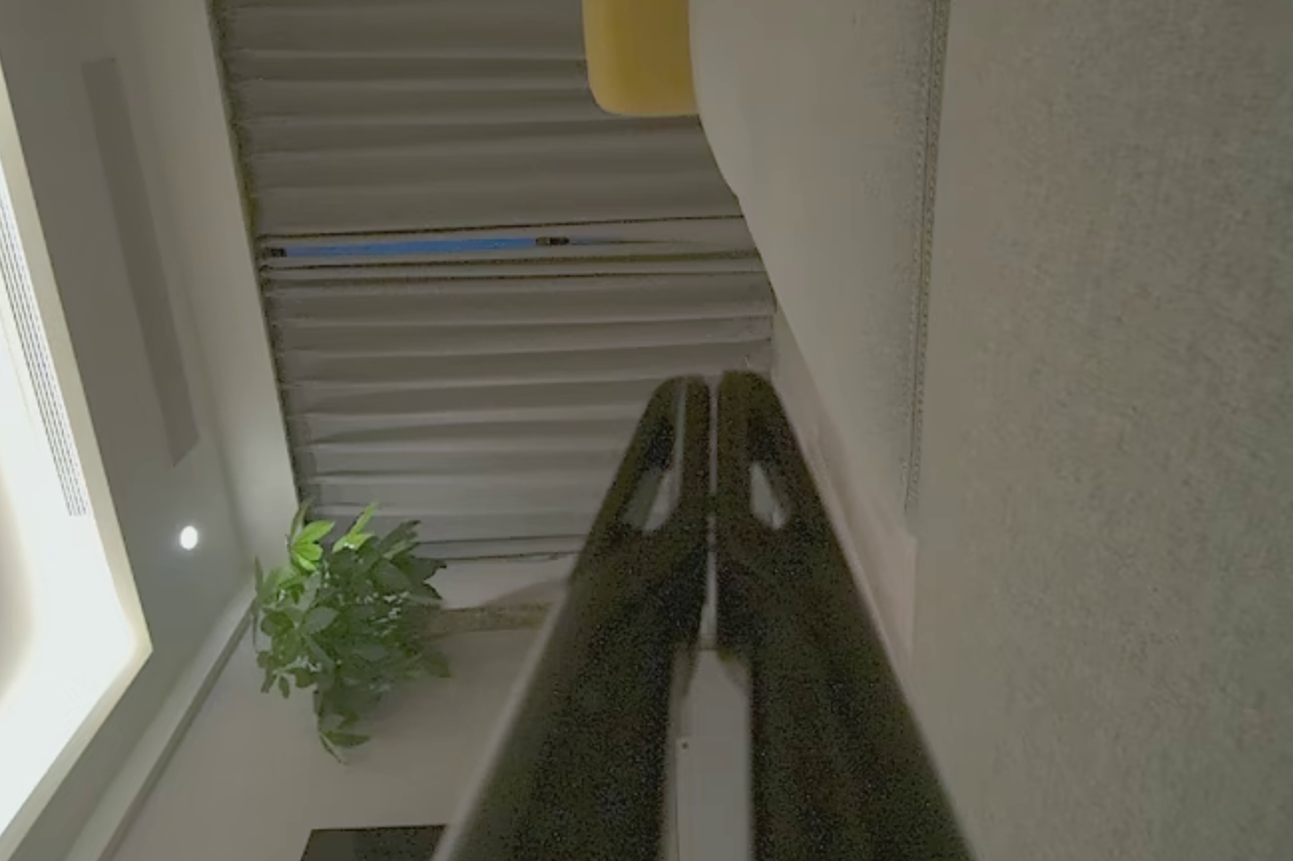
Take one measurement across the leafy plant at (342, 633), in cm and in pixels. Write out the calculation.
True size ≈ 59.0 cm
Edge pixels: (260, 646), (433, 619)
Apparent size = sqrt((433 - 260)^2 + (646 - 619)^2) = 175 px
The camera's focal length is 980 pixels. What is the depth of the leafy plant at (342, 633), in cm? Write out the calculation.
Depth = focal length * true size / apparent size = 980 * 59.0 / 175 = 330.4 cm
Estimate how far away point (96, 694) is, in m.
2.981
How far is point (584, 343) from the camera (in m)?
4.064
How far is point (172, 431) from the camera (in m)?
3.709
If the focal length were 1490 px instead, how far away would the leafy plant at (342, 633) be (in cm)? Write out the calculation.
Depth = focal length * true size / apparent size = 1490 * 59.0 / 175 = 502.3 cm
